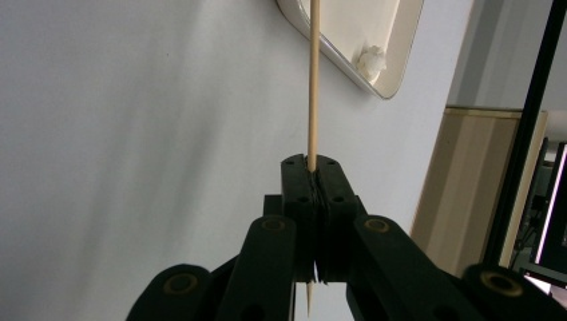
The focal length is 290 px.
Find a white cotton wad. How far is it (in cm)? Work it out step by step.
Position in the image: (371, 64)
Edges: (361, 53), (382, 70)
Size in the image = √((382 - 361)² + (70 - 53)²) = 27 px
Real size ≈ 1.8 cm
Distance from the camera = focal length · real size / size in the image = 290 · 1.8 / 27 = 19.3 cm
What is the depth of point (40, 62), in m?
0.081
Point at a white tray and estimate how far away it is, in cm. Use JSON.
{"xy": [363, 23], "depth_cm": 20.2}
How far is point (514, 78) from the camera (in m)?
1.160
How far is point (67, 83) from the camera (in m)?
0.086
